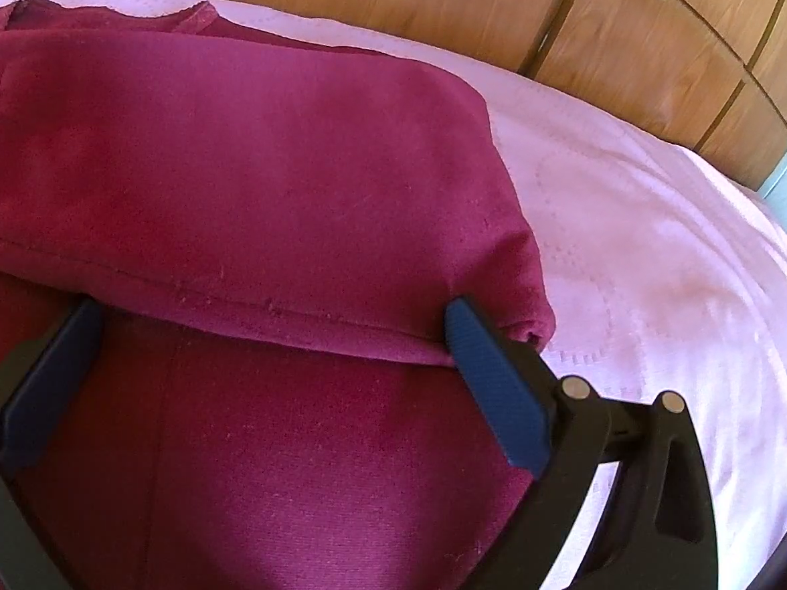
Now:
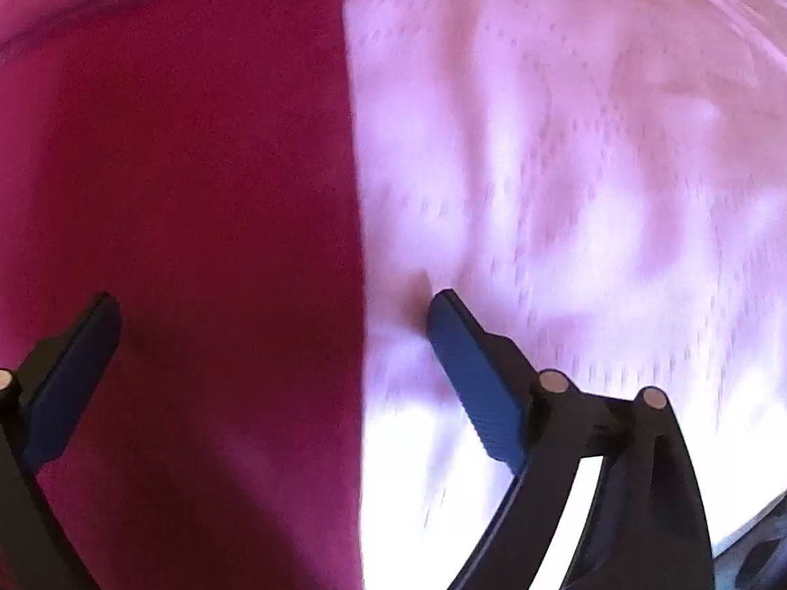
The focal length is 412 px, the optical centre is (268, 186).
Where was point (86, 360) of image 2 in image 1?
on the gripper
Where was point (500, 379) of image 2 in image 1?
on the gripper
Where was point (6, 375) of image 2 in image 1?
on the gripper
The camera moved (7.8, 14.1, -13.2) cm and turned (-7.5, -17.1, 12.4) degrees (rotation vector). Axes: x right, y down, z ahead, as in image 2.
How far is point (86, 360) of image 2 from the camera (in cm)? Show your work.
In image 1: it moves with the camera, so can't triangulate
Estimated depth ≈ 8.9 cm
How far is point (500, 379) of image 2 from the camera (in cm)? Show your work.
In image 1: it moves with the camera, so can't triangulate
Estimated depth ≈ 6.7 cm
